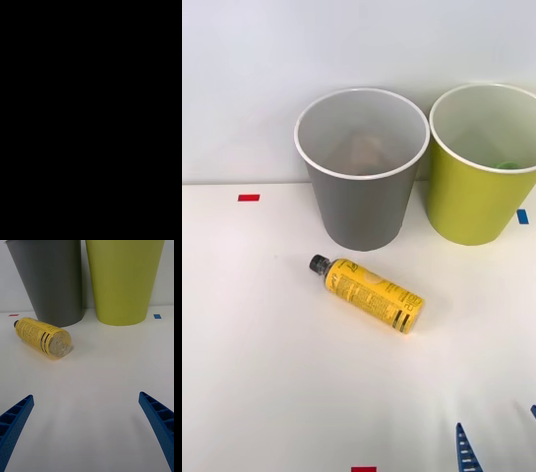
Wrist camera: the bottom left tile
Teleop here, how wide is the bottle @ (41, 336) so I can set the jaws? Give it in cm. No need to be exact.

6

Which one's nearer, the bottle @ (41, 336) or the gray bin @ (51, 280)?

bottle

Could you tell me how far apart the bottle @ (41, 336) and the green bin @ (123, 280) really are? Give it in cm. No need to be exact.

23

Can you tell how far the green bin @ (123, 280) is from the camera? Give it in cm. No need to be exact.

34

